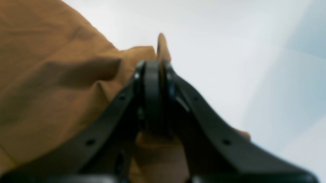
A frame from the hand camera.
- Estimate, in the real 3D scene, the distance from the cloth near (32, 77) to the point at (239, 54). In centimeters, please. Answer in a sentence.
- The segment joining the cloth near (32, 77) and the point at (239, 54) has a length of 25.2 cm.
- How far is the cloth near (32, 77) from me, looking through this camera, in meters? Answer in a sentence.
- The cloth near (32, 77) has a depth from the camera of 0.154 m.
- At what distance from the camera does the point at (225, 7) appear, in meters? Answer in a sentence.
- From the viewpoint of this photo, the point at (225, 7) is 0.260 m away.
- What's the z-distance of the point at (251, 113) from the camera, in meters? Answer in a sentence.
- The distance between the lens and the point at (251, 113) is 0.214 m.
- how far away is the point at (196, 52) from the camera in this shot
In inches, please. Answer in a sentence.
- In this image, the depth of the point at (196, 52) is roughly 8.9 in.
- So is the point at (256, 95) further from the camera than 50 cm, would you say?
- No
